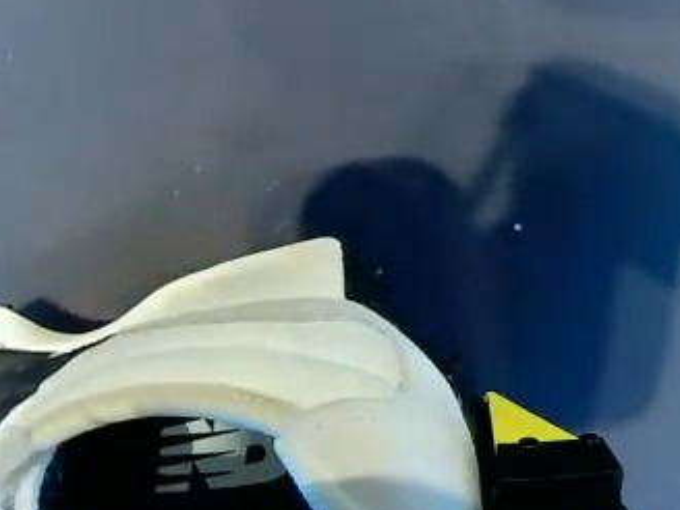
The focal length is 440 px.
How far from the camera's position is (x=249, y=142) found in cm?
17.6

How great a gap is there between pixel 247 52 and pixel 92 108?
81mm

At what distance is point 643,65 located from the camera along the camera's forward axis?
17.1cm

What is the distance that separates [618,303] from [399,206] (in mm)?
115

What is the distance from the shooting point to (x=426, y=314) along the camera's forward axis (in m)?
0.177

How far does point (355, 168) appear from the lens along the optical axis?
0.175 meters

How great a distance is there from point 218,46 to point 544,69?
150 mm

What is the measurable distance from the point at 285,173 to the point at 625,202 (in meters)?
0.157

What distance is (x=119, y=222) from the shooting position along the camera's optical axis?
0.582 ft

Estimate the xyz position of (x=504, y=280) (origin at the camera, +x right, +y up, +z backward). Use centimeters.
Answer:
(6.9, -1.1, -17.6)

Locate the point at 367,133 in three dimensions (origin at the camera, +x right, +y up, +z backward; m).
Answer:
(0.010, 0.050, -0.175)

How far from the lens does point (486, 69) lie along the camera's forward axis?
17.3 cm

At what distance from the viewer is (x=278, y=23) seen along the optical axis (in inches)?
6.86

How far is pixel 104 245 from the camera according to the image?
178 mm

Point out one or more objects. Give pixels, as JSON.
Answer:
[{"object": "shoe", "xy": [287, 372]}]
